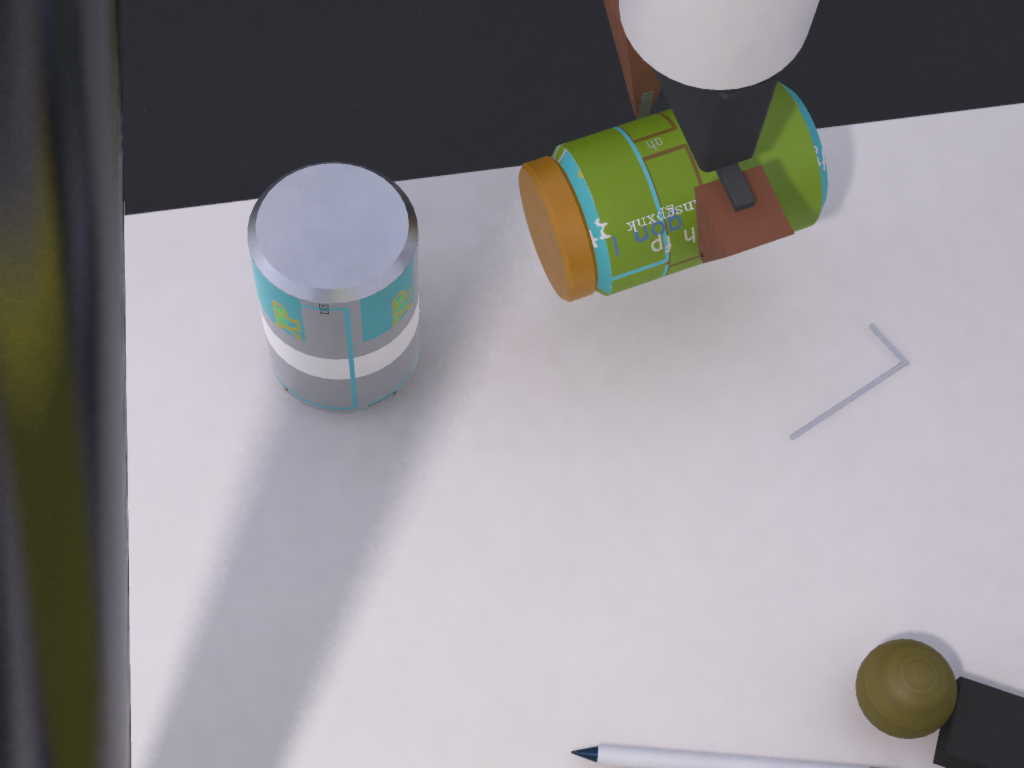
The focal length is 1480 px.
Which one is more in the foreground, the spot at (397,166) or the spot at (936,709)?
spot at (936,709)

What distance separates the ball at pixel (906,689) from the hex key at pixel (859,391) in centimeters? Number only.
17

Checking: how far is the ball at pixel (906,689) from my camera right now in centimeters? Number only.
62

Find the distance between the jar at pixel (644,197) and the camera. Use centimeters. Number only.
66

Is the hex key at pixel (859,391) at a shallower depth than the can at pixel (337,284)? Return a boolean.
False

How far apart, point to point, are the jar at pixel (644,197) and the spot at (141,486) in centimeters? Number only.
27

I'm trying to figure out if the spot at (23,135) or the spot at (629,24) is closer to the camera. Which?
spot at (23,135)

